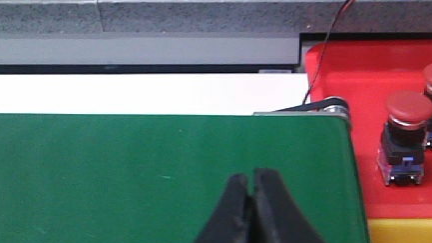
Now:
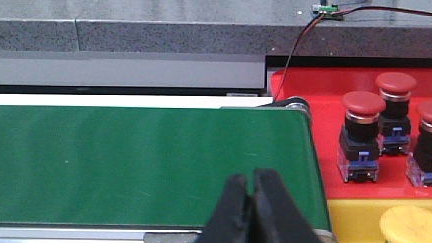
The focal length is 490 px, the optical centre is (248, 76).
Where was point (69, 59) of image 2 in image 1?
[94, 39]
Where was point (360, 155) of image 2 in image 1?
[404, 160]
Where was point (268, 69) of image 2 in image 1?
[303, 44]
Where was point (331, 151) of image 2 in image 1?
[371, 146]
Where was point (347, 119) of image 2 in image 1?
[391, 123]
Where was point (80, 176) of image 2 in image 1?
[111, 209]
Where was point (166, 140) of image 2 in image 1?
[197, 159]
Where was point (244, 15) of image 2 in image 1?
out of view
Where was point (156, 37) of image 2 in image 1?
[182, 17]
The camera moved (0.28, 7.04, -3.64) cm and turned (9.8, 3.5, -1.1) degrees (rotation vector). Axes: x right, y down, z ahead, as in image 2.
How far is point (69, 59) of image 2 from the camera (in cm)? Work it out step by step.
In image 1: (94, 39)
Lens distortion: small
With the camera's turn undone = (94, 39) rotated by (-9.8, -3.5, 1.1) degrees = (60, 120)
Shift in y = 120 - 59 = 61 px
Pixels from centre = 120 - 76 = 44 px
Depth = (focal length * move down - pixels from centre * move ahead) / shift = (490 * 7.04 - 44 * (-3.64)) / 61 = (3449.6 - (-160.16)) / 61 = 3609.76 / 61 = 59.2 cm
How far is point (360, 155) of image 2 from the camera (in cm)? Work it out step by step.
In image 1: (404, 160)
Lens distortion: small
With the camera's turn undone = (404, 160) rotated by (-9.8, -3.5, 1.1) degrees = (375, 250)
Shift in y = 250 - 155 = 95 px
Pixels from centre = 250 - 76 = 174 px
Depth = (focal length * move down - pixels from centre * move ahead) / shift = (490 * 7.04 - 174 * (-3.64)) / 95 = (3449.6 - (-633.36)) / 95 = 4082.96 / 95 = 43.0 cm
